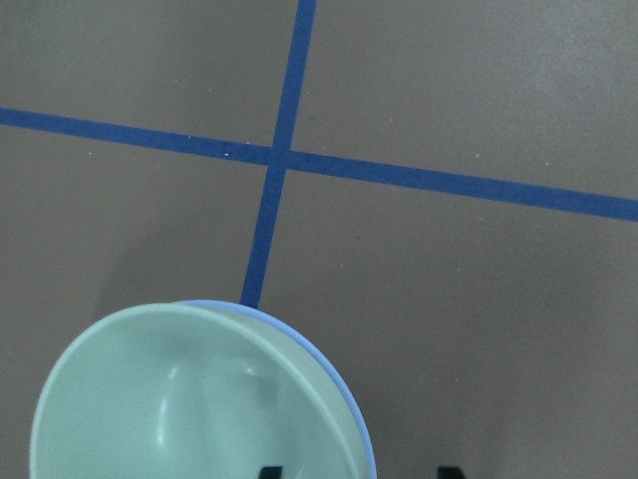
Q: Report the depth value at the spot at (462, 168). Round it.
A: Close to 24 centimetres.
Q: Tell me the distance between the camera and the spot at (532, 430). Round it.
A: Looks like 22 centimetres.
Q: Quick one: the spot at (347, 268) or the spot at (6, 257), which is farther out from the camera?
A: That would be the spot at (6, 257).
